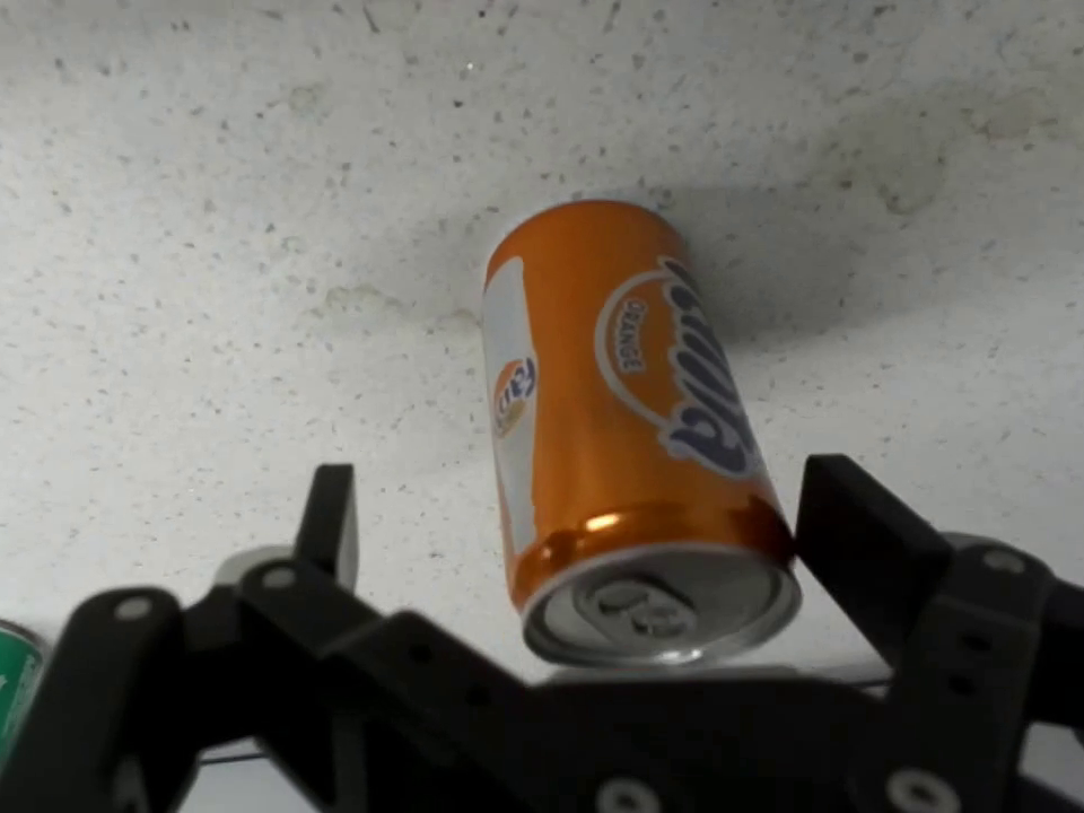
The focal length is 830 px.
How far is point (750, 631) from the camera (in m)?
0.162
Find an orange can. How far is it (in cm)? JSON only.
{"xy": [647, 538], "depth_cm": 14.3}
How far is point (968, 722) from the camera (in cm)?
8.1
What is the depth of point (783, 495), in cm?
29.9
